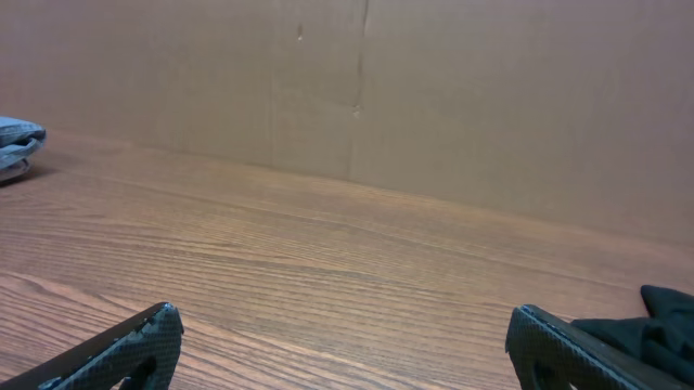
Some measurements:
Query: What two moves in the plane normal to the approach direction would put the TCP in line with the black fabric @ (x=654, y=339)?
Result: 30.1 centimetres to the right; 19.9 centimetres down
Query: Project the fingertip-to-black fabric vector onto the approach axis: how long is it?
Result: approx. 18.0 centimetres
